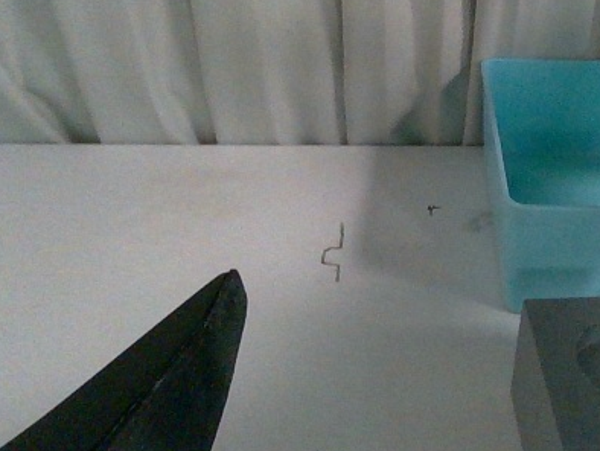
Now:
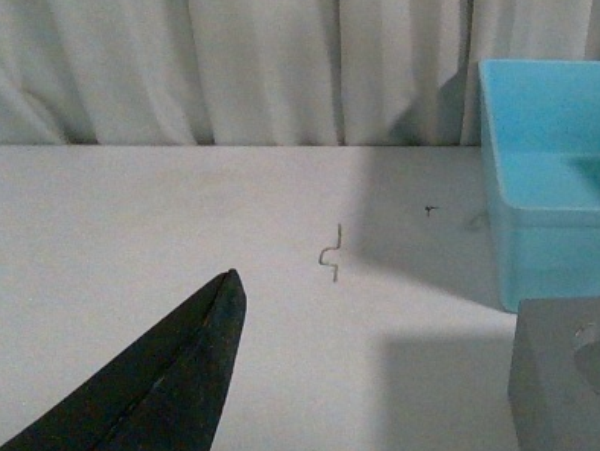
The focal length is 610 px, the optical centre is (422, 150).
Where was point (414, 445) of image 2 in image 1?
[417, 446]
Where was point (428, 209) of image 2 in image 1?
[431, 209]
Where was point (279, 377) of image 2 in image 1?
[281, 376]
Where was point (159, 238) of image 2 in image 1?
[160, 237]
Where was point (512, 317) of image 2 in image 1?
[516, 318]
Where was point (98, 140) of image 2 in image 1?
[99, 139]
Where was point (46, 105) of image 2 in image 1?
[47, 104]
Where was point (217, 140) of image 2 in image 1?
[219, 140]
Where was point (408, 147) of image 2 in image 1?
[411, 146]
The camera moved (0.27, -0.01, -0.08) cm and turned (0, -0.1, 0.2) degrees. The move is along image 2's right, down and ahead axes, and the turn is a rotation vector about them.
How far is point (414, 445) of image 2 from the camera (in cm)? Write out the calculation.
Same point in image 1: (417, 446)
Lens distortion: small
With the camera's turn undone = (417, 446) rotated by (0, 0.1, -0.2) degrees = (419, 446)
Disparity in x = 419 - 414 = 5 px, too small to triangulate
Estimated depth ≈ 35.3 cm
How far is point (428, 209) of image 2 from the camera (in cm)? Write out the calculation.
Same point in image 1: (431, 209)
Lens distortion: small
With the camera's turn undone = (431, 209) rotated by (0, 0.1, -0.2) degrees = (432, 209)
Disparity in x = 432 - 428 = 4 px, too small to triangulate
Estimated depth ≈ 54.4 cm
